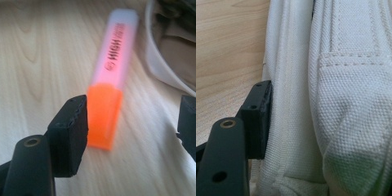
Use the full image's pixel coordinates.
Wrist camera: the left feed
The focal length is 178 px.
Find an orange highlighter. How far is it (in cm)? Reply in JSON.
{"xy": [110, 77], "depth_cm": 12.4}
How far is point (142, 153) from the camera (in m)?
0.113
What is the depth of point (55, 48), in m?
0.158
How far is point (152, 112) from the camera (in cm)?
12.5
